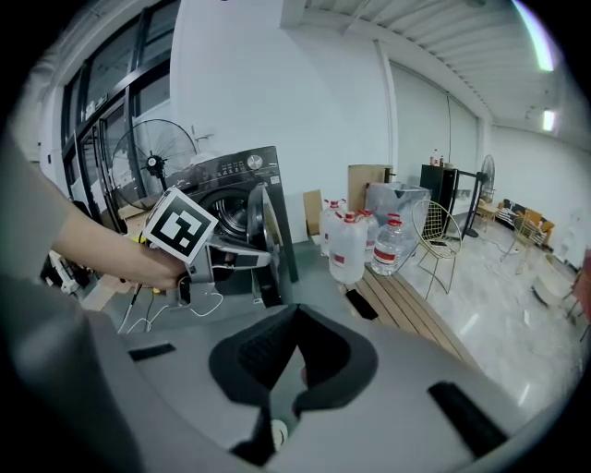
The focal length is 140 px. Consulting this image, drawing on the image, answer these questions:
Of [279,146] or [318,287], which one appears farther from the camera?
[279,146]

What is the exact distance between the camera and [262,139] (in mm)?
1149

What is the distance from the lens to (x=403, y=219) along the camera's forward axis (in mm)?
1129

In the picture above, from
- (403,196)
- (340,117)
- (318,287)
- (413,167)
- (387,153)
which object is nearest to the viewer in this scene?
(318,287)

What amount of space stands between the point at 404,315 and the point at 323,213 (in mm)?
1030

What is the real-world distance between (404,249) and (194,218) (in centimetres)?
170.9

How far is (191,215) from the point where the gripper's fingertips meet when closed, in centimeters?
14.3

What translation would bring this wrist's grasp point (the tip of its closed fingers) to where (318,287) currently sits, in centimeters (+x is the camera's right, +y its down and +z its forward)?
(14.9, 30.8, 83.4)

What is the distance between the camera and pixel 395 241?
3.342ft

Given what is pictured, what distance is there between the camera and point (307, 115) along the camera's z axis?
1110 millimetres

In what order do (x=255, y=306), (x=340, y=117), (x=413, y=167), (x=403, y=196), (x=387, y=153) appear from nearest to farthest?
(x=255, y=306), (x=403, y=196), (x=340, y=117), (x=387, y=153), (x=413, y=167)

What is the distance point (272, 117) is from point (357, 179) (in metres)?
1.110

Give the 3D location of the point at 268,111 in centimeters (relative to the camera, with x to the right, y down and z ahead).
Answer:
(-27.8, -117.2, 103.4)

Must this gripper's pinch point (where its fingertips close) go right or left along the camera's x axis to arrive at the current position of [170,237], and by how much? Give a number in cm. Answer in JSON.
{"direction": "left", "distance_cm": 13.5}

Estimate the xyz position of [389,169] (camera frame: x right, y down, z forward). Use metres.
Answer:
(1.064, -0.780, 1.368)

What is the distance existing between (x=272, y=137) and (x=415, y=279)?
6.537ft

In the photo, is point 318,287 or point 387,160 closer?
point 318,287

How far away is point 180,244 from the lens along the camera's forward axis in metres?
0.132

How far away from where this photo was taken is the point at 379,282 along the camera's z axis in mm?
1028

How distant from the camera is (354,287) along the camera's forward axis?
98.0 cm

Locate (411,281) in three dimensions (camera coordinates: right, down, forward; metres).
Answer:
(1.123, 0.446, 1.123)

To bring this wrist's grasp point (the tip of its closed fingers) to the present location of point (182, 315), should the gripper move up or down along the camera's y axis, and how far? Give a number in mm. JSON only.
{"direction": "down", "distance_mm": 529}

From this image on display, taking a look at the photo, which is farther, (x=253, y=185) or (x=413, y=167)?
(x=413, y=167)

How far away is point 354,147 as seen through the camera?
1317mm

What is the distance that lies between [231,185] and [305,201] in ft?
3.080

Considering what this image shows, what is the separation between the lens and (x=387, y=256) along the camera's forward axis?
3.478ft

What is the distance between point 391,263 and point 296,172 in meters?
1.244
